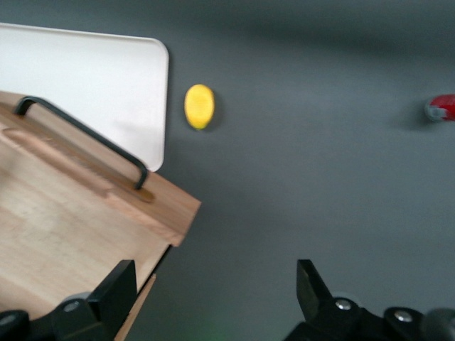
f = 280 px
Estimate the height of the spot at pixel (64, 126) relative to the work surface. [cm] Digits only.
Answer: 24.2
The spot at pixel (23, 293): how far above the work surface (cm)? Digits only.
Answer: 20.7
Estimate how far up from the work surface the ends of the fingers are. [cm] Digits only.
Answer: 43.4
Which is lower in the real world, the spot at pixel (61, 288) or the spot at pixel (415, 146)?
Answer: spot at pixel (415, 146)
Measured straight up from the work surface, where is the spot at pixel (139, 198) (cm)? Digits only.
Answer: 27.5
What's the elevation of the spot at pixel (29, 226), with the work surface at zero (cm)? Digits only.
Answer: 20.6
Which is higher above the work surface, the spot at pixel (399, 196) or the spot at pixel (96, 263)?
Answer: spot at pixel (96, 263)
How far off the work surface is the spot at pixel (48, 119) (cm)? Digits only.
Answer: 24.6
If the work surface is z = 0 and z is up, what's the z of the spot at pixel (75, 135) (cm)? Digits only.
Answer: 24.2
